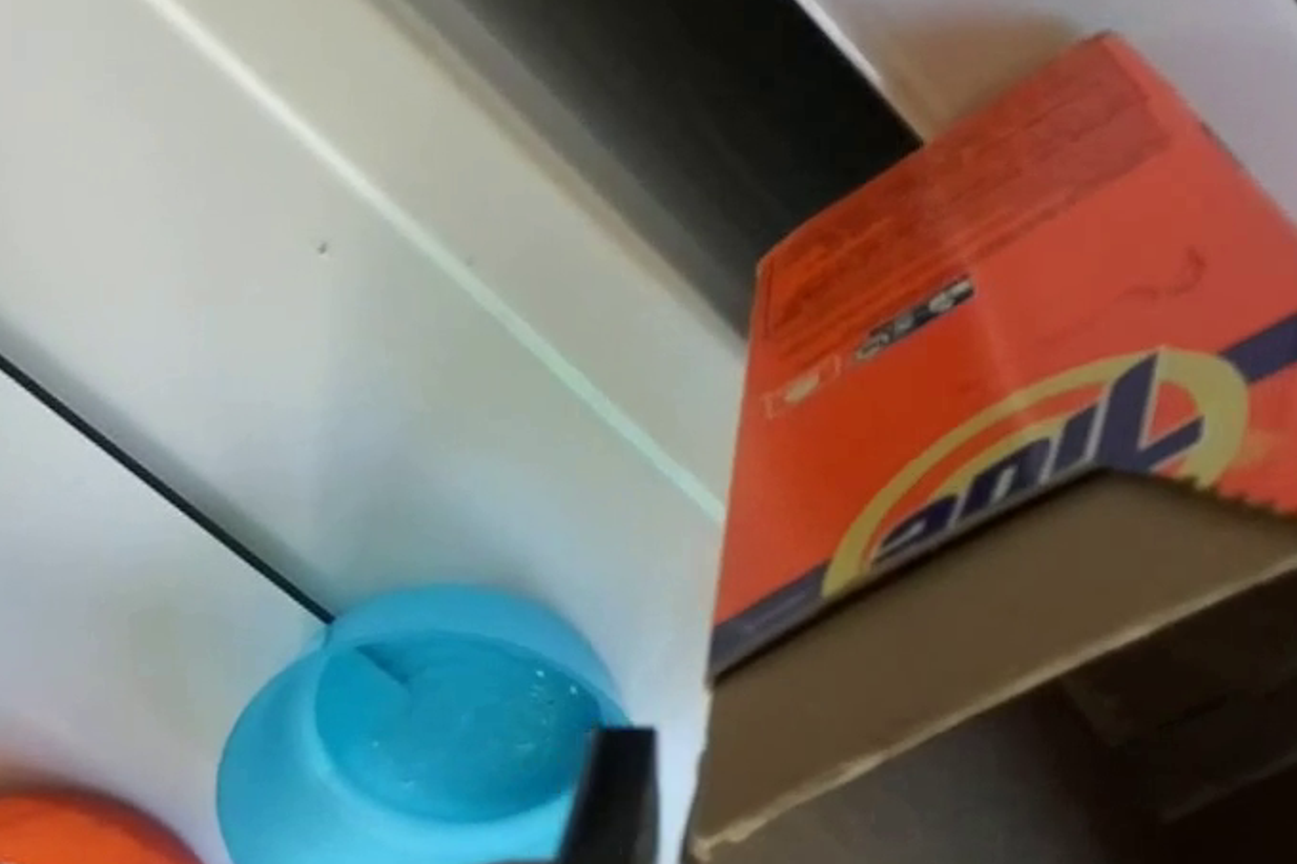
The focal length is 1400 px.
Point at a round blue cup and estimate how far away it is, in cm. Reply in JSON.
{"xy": [401, 765], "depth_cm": 43.3}
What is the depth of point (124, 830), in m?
0.421
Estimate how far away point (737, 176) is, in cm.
34.6
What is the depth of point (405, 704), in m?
0.423
